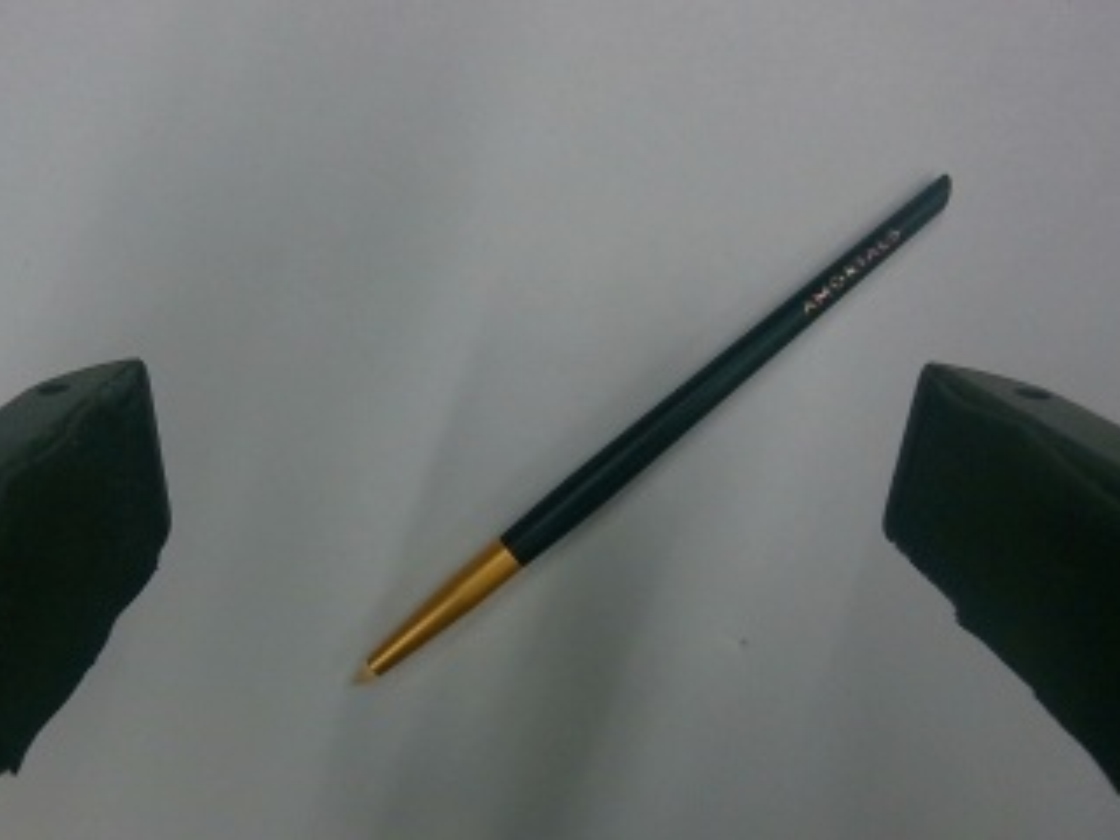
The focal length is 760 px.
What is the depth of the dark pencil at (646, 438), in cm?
14.6
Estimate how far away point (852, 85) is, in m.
0.146
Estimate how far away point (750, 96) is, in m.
0.147
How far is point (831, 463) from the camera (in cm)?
14.5
